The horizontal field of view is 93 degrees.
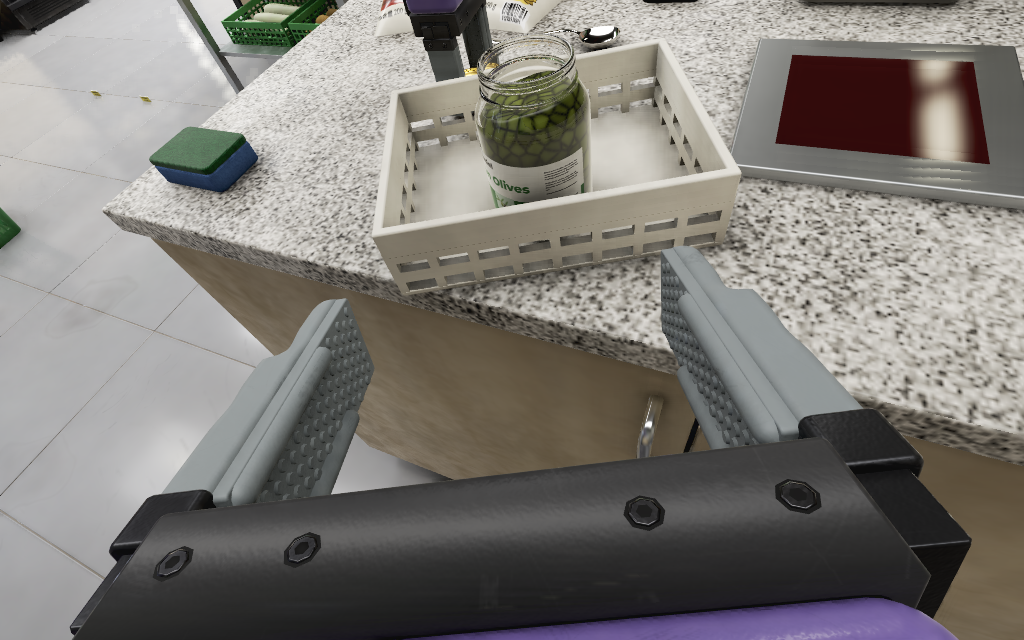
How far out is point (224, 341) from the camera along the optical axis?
5.119ft

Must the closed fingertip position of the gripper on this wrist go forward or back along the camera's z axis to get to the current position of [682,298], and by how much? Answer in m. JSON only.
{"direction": "back", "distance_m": 0.035}

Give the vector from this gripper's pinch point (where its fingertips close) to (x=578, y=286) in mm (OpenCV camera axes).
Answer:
(53, -24, 228)

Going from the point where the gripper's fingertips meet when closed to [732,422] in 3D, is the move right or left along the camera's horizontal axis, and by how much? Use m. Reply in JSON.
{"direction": "right", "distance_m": 0.047}

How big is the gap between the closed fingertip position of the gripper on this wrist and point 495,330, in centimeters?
28.6

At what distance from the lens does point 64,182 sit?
2315 millimetres

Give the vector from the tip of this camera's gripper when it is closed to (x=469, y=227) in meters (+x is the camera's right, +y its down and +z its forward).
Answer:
(-0.029, -0.064, 0.194)

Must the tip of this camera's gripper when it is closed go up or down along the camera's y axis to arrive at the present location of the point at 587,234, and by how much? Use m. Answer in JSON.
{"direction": "up", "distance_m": 0.069}

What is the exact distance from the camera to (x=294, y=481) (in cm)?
10.7

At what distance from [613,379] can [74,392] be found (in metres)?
1.85

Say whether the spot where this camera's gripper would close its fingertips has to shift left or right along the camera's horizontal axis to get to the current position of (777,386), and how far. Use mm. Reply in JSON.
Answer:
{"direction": "right", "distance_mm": 48}

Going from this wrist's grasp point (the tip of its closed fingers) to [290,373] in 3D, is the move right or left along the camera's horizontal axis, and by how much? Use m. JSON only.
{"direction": "left", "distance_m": 0.052}

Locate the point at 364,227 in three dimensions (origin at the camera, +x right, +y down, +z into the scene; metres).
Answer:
(-0.140, -0.088, 0.462)

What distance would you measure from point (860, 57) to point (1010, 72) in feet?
0.38

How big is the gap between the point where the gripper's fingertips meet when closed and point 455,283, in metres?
0.25

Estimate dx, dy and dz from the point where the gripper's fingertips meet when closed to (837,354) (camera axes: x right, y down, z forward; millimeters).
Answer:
(212, 25, 162)

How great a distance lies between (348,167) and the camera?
0.53 metres

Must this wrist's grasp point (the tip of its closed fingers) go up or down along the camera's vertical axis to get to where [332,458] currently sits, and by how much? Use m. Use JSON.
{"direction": "down", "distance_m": 0.037}

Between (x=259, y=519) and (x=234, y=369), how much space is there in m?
1.64

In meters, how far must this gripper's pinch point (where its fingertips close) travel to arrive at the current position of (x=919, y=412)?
0.28
